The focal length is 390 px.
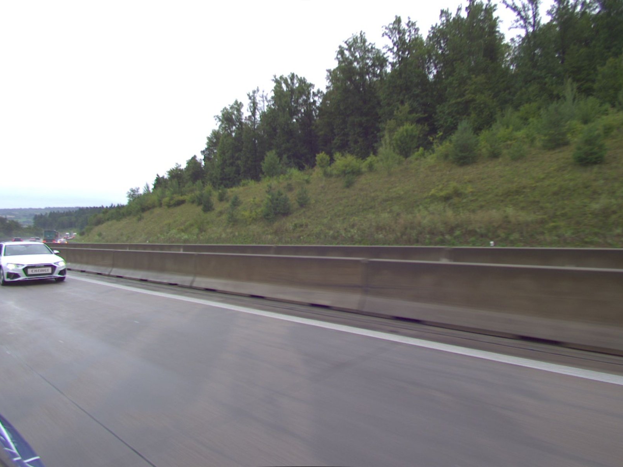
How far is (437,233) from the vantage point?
31179 millimetres

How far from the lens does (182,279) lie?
11819mm

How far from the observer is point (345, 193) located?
4611cm

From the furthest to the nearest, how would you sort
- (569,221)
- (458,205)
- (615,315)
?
(458,205) → (569,221) → (615,315)

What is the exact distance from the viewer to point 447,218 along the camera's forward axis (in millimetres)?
30718

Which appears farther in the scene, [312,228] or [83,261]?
[312,228]

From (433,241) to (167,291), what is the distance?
77.0ft

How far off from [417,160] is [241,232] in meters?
26.6

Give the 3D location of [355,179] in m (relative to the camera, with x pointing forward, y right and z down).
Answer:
(48.97, 5.58, -6.58)

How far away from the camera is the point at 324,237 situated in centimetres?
3865

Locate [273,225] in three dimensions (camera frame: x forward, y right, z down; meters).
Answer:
(47.20, -4.64, -0.98)

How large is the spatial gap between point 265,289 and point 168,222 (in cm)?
7247

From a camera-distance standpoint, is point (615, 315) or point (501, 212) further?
point (501, 212)

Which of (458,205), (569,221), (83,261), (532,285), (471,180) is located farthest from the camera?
(471,180)

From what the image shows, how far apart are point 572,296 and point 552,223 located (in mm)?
24954

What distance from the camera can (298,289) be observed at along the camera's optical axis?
8521 mm

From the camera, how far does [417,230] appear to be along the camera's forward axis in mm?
32268

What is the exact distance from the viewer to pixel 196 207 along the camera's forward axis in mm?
75146

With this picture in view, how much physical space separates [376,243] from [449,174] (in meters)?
11.7

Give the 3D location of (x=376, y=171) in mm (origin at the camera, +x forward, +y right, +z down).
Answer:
(48006, 8057, -7408)

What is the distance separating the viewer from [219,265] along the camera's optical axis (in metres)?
10.6

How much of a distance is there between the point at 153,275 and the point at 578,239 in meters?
24.8

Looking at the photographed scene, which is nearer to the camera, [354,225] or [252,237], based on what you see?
[354,225]
